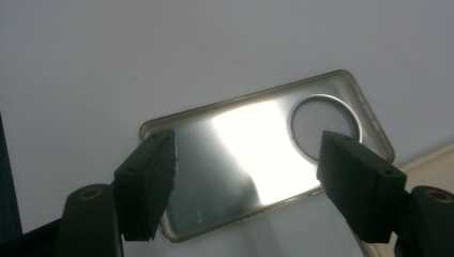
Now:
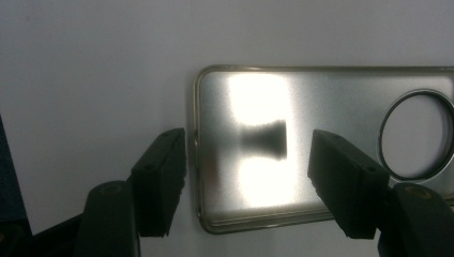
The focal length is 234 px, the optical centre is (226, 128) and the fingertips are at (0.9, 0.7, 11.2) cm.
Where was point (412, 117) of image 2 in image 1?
[314, 117]
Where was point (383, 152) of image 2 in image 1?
[303, 147]
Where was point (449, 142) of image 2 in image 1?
[355, 127]
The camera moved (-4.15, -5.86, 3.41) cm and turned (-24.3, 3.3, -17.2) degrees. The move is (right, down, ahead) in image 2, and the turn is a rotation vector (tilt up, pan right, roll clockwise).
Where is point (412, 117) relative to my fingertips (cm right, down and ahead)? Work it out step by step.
Same point in image 1: (314, 117)
Lens distortion: small
Corrected for the turn = (314, 117) rotated by (24.3, -3.3, 17.2) degrees = (321, 40)
Parallax in x = 321 - 412 = -91 px
Pixels from centre = 321 - 226 = 95 px
Depth = (focal length · move right - pixels from centre · move ahead) / parallax = (234 · (-4.15) - 95 · 3.41) / (-91) = (-971.1 - 323.95) / (-91) = -1295.05 / (-91) = 14.2 cm
Right of the camera = (x - centre x) · depth / focal length = (412 - 226) · 14.2 / 234 = 11.3 cm
Down from the camera = (y - centre y) · depth / focal length = (117 - 128) · 14.2 / 234 = -0.7 cm
Offset = (right, down, depth) - fingertips = (11.3, -0.7, 14.2) - (0.9, 0.7, 11.2) = (10.4, -1.4, 3.0) cm
Is that point where the fingertips would close? no
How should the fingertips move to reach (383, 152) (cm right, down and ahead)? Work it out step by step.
Same point in image 1: (303, 147)
Lens distortion: small
Corrected for the turn = (303, 147) rotated by (24.3, -3.3, 17.2) degrees = (297, 68)
Parallax in x = 297 - 383 = -86 px
Pixels from centre = 297 - 226 = 71 px
Depth = (focal length · move right - pixels from centre · move ahead) / parallax = (234 · (-4.15) - 71 · 3.41) / (-86) = (-971.1 - 242.11) / (-86) = -1213.21 / (-86) = 14.1 cm
Right of the camera = (x - centre x) · depth / focal length = (383 - 226) · 14.1 / 234 = 9.5 cm
Down from the camera = (y - centre y) · depth / focal length = (152 - 128) · 14.1 / 234 = 1.4 cm
Offset = (right, down, depth) - fingertips = (9.5, 1.4, 14.1) - (0.9, 0.7, 11.2) = (8.6, 0.7, 2.9) cm
Is that point where the fingertips would close? no
